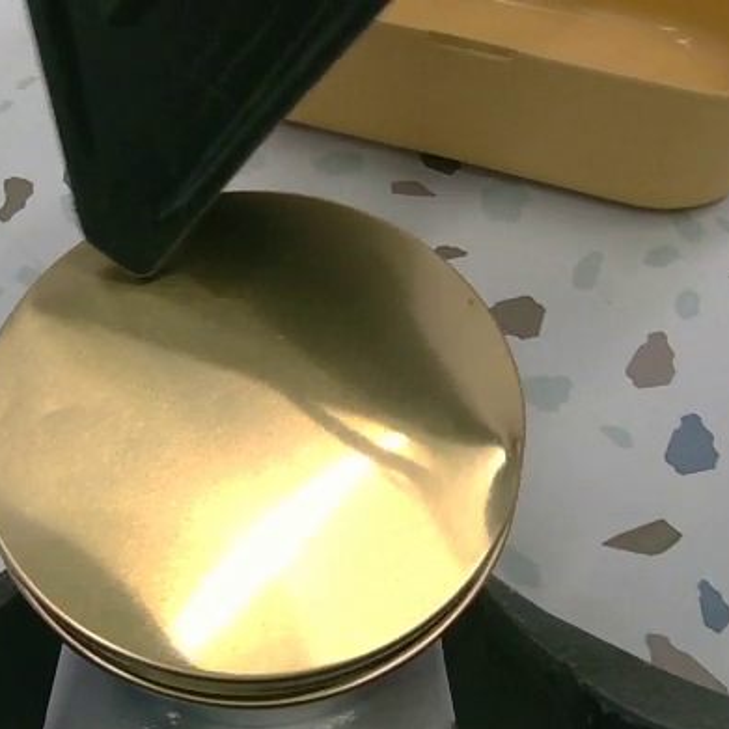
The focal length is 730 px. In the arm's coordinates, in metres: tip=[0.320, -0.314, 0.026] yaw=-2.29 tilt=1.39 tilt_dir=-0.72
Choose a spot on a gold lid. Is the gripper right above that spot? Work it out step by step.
Gold lid: pixel (243, 448)
Spot straight below the gripper: (251, 573)
Offset right in the image ≈ 0.002 m
Offset up in the image ≈ -0.002 m
Image right, in the arm's axes = (cos(yaw), sin(yaw)) = (cos(-2.29), sin(-2.29)) = (-0.659, -0.752)
Image up, in the arm's axes = (-sin(yaw), cos(yaw)) = (0.752, -0.659)
Move = offset right × image right + offset up × image up = 0.002 × (-0.659, -0.752) + (-0.002) × (0.752, -0.659) = (-0.003, 0.000) m
Goal = tip + move = (0.320, -0.314) + (-0.003, 0.000) = (0.317, -0.314) m
Distance to move = √((-0.003)² + 0.000²) = 0.003 m
Lined up (within 0.02 m)? 0.003 < 0.02, so yes
